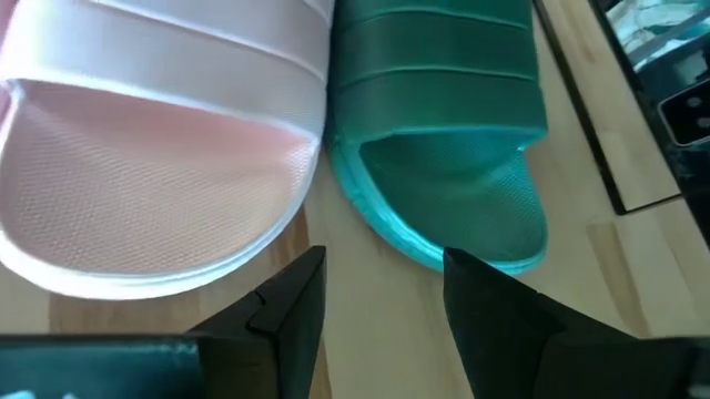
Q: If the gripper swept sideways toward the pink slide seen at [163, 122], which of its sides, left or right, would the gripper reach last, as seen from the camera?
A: left
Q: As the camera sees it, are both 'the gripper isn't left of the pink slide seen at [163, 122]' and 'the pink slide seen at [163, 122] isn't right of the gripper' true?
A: yes
